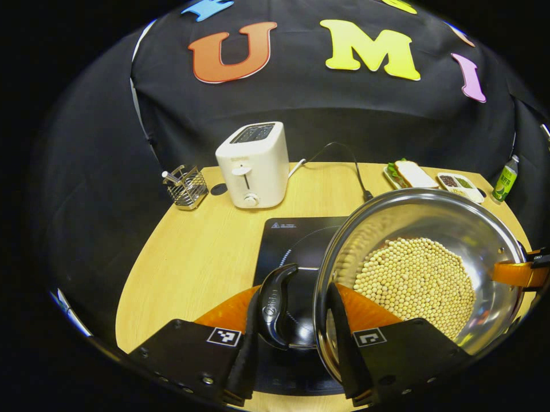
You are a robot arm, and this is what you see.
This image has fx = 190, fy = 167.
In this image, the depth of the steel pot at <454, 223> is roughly 14.8 cm.
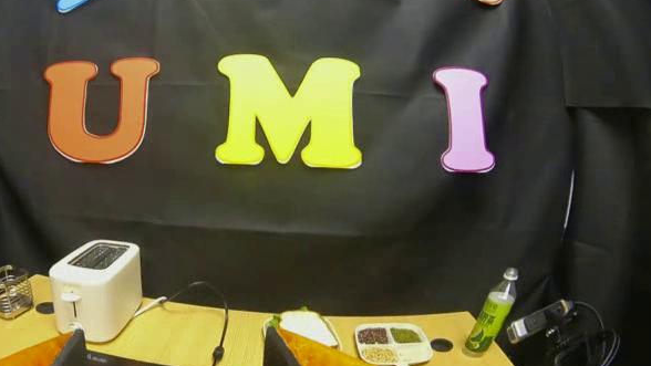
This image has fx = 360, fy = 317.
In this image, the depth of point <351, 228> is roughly 82.6 cm.
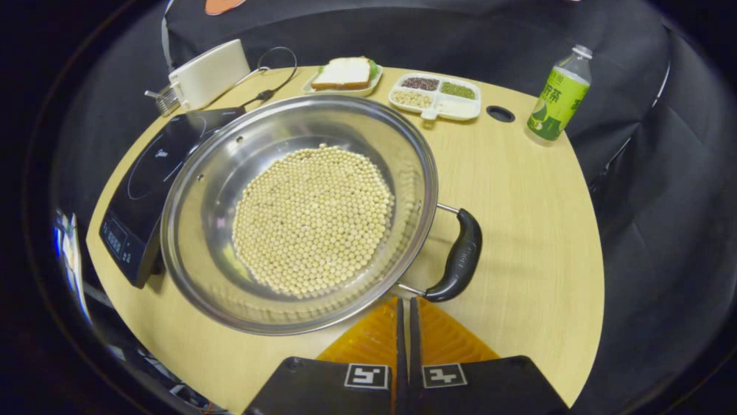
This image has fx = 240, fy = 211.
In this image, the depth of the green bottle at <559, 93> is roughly 22.0 cm.
